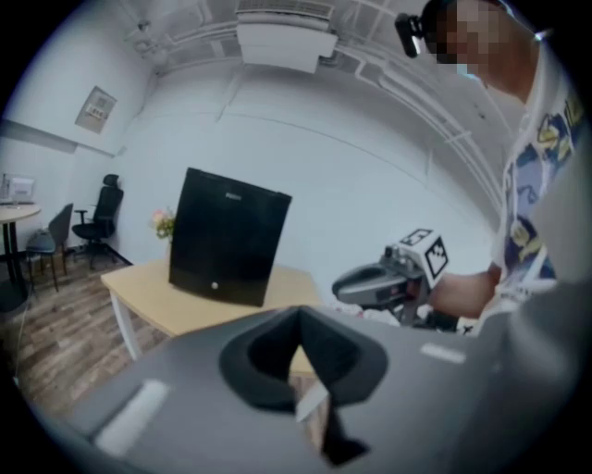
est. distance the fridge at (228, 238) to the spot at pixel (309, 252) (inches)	36
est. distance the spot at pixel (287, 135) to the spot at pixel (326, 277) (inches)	58
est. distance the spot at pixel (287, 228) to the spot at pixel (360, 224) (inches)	28
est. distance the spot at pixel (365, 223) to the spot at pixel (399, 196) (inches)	21
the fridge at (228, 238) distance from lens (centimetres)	47
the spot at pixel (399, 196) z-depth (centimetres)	132
